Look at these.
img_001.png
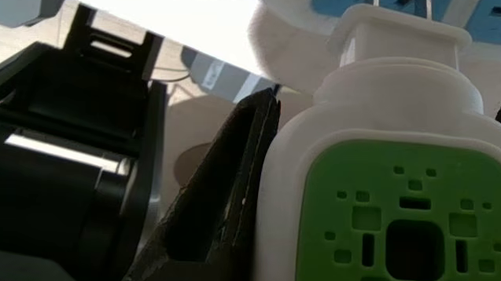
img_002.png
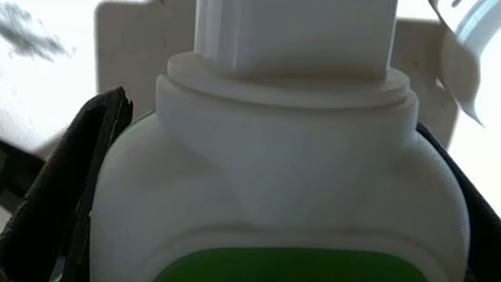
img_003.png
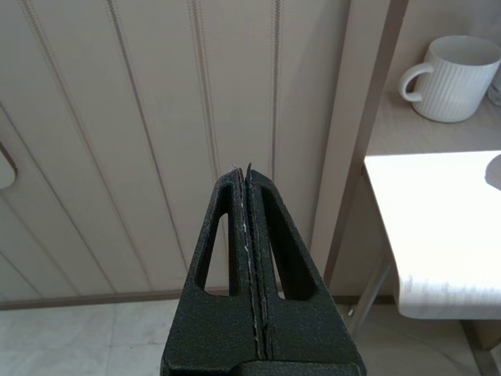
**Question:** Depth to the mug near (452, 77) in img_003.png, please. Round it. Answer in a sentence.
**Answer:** By my estimate, the mug near (452, 77) in img_003.png is 0.50 m from the camera.

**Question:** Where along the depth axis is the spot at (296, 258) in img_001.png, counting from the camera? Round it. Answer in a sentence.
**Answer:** Along the camera's viewing axis, the spot at (296, 258) in img_001.png is 0.08 m out.

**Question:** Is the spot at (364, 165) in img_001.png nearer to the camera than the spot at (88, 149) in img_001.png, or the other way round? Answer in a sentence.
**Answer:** Of the two, the spot at (88, 149) in img_001.png and the spot at (364, 165) in img_001.png, the one nearest the camera is the spot at (364, 165) in img_001.png.

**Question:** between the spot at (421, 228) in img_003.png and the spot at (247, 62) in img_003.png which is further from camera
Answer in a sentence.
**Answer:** Between the spot at (421, 228) in img_003.png and the spot at (247, 62) in img_003.png, the greater distance from the camera belongs to the spot at (247, 62) in img_003.png.

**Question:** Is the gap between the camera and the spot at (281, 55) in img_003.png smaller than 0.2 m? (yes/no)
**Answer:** No.

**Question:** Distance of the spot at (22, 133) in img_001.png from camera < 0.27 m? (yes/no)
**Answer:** No.

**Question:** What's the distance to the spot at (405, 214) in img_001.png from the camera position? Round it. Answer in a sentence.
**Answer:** The distance between the lens and the spot at (405, 214) in img_001.png is 0.08 m.

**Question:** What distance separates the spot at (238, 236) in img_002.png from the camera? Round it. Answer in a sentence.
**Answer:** Seen from the camera, the spot at (238, 236) in img_002.png lies at a depth of 0.07 m.

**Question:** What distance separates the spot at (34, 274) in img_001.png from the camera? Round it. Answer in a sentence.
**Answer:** The distance from the camera to the spot at (34, 274) in img_001.png is 0.33 m.

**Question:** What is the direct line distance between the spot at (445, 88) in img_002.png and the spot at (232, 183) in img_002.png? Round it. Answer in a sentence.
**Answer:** The spot at (445, 88) in img_002.png and the spot at (232, 183) in img_002.png are 0.16 m apart.

